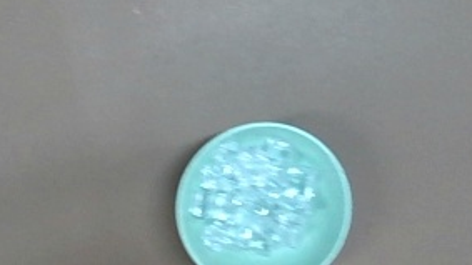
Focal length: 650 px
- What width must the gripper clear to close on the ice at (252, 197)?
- 10.1 cm
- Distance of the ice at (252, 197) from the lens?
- 52.5 cm
